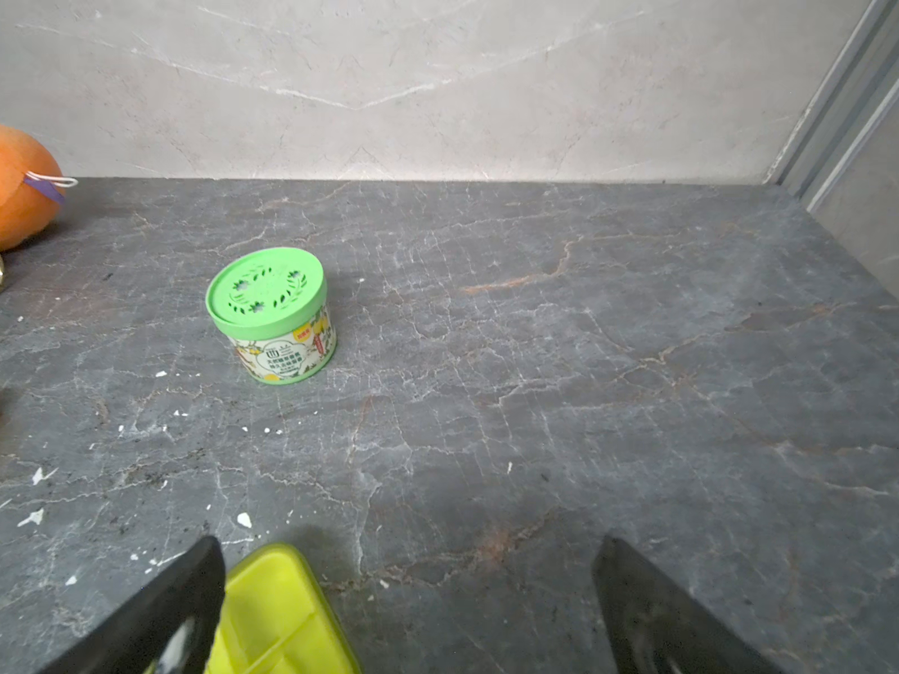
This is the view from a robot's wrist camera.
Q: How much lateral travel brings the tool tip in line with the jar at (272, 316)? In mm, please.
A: 82 millimeters to the left
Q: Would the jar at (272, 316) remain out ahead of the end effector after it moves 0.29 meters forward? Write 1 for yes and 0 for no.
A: 0
